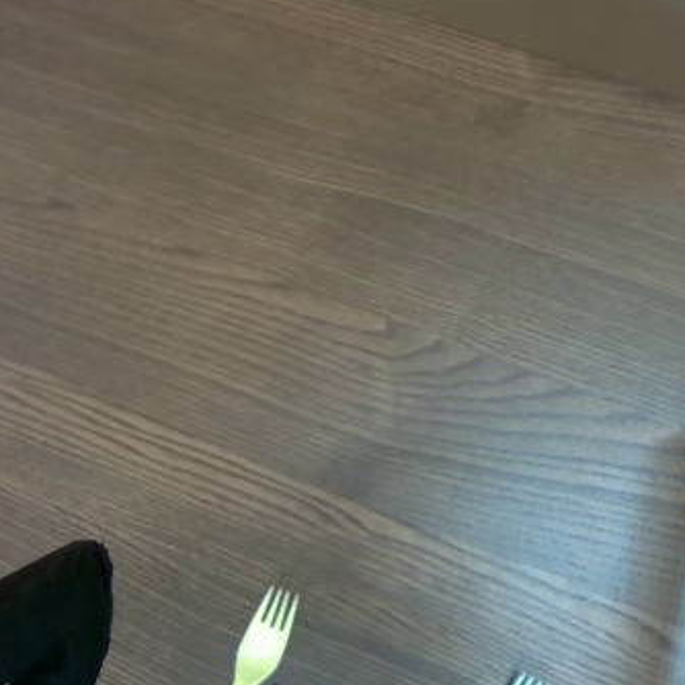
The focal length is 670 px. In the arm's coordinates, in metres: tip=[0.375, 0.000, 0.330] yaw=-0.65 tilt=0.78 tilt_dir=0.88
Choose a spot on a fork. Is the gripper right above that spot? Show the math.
Fork: at (265, 638)
Spot straight below the gripper: (422, 568)
Gap right in the picture ≈ -0.093 m
Gap up in the picture ≈ -0.041 m
Picture right, in the arm's axes = (cos(yaw), sin(yaw)) = (cos(-0.65), sin(-0.65)) = (0.796, -0.605)
Picture up, in the arm's axes = (-sin(yaw), cos(yaw)) = (0.605, 0.796)
Move = gap right · picture right + gap up · picture up = -0.093 · (0.796, -0.605) + (-0.041) · (0.605, 0.796) = (-0.099, 0.024) m
Target = tip + move = (0.375, 0.000) + (-0.099, 0.024) = (0.276, 0.024) m
Distance to move = √((-0.099)² + 0.024²) = 0.102 m
Lined up (within 0.02 m)? 0.102 ≥ 0.02, so no
